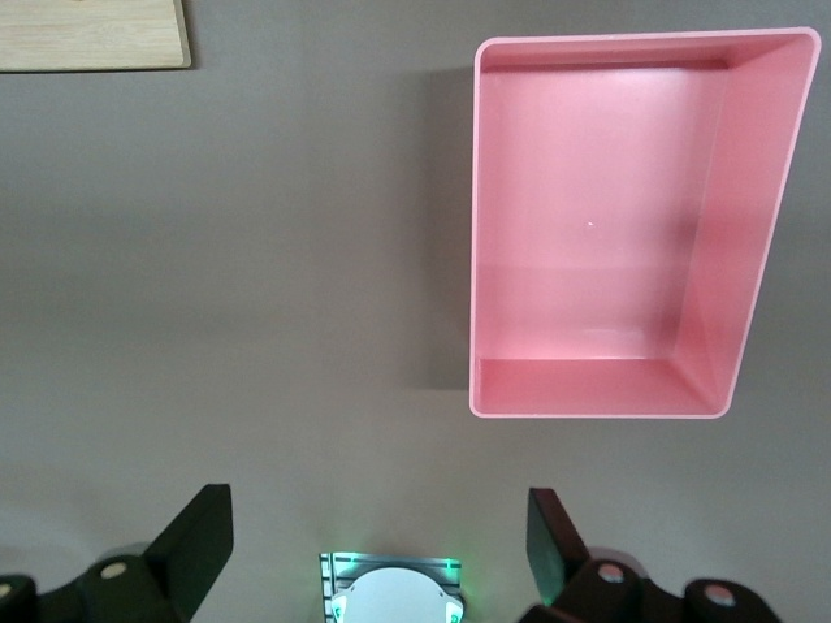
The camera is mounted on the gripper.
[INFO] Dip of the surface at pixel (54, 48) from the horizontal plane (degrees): 2
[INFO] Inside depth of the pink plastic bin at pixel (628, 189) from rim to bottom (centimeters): 10
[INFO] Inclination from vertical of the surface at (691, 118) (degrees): 89
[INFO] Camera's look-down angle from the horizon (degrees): 67
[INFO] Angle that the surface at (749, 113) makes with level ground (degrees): 88
